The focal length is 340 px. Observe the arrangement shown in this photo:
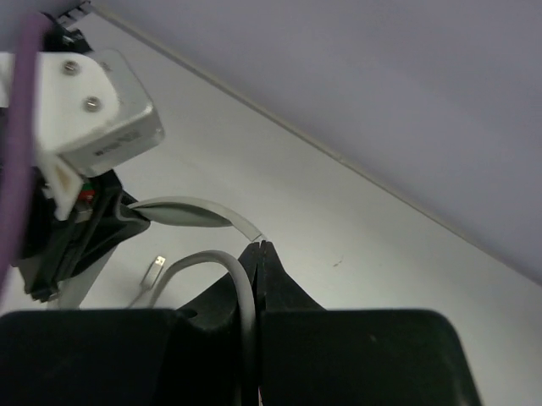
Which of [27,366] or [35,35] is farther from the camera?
[35,35]

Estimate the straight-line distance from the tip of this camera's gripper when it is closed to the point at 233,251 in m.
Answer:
0.379

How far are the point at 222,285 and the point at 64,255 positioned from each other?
0.141 metres

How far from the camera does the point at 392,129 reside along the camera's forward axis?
0.562 meters

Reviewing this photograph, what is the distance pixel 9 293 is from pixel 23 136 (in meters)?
0.411

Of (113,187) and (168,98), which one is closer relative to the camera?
(113,187)

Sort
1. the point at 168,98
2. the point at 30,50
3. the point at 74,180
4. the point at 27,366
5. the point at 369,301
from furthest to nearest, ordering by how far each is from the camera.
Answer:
the point at 168,98
the point at 369,301
the point at 74,180
the point at 30,50
the point at 27,366

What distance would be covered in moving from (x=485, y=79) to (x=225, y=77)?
0.438 metres

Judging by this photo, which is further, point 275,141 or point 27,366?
point 275,141

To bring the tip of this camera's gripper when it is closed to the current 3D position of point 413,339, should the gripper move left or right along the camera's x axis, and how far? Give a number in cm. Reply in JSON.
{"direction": "right", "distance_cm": 1.9}

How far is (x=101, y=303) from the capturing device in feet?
1.451

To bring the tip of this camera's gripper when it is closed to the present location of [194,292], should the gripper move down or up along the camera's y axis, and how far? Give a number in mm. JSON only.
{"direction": "down", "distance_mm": 105}

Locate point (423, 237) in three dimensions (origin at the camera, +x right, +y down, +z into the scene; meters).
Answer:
(0.283, 0.060, 0.627)

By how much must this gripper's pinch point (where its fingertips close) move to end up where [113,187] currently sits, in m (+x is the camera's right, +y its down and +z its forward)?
(-0.078, -0.029, 0.024)

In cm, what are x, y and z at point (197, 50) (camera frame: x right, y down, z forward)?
(-14.2, -29.5, 63.2)

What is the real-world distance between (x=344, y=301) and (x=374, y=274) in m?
0.077

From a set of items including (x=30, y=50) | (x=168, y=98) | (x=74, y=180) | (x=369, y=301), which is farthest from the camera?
(x=168, y=98)

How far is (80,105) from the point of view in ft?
0.406

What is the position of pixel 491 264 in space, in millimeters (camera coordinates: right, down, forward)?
(424, 114, 641)

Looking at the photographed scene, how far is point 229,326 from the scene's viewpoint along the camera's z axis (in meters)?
0.045

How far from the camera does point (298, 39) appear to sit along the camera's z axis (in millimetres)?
515

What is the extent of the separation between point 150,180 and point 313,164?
29.2cm

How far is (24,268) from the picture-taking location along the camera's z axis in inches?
7.34

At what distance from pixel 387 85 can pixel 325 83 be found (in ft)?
0.336

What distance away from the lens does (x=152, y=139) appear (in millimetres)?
146

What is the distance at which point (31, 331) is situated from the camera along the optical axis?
32mm

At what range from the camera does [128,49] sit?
2.072 feet
